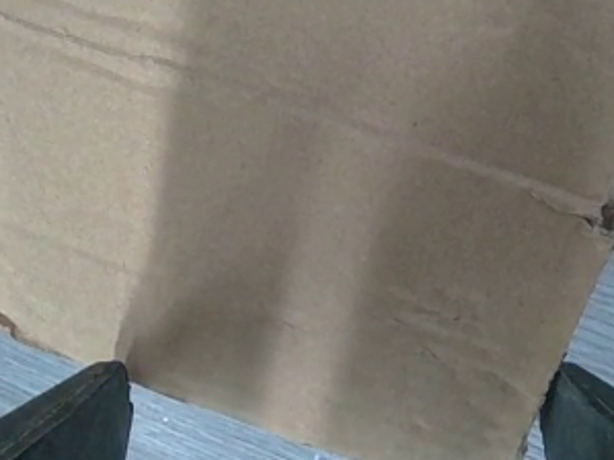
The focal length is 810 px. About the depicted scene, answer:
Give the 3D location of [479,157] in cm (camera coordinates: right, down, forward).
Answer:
(2.6, -1.1, 12.0)

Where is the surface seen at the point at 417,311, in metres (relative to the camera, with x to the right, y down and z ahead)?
(0.018, 0.013, 0.129)

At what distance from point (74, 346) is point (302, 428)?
4.5 cm

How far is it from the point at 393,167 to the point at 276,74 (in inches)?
0.89

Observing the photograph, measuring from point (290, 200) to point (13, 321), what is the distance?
2.43 inches

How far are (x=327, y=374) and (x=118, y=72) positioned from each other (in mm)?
60

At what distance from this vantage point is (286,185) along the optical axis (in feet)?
0.425

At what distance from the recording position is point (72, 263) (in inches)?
5.73

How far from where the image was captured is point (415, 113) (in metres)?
0.120

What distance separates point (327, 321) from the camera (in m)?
0.134

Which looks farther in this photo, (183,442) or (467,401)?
(183,442)

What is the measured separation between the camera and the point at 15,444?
10.1 cm

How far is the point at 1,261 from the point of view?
0.150 meters

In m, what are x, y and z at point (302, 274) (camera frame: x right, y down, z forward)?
(-0.001, 0.007, 0.133)

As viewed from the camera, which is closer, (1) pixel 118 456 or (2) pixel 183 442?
(1) pixel 118 456

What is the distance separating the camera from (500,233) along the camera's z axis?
0.122m

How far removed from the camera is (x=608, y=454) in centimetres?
10.7

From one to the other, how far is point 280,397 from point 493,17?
7.2cm

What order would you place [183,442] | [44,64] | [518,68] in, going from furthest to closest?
[183,442]
[44,64]
[518,68]

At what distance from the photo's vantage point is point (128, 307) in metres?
0.145

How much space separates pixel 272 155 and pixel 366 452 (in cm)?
5.5

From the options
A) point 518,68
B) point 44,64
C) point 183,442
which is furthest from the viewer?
point 183,442

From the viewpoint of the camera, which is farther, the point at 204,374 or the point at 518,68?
the point at 204,374
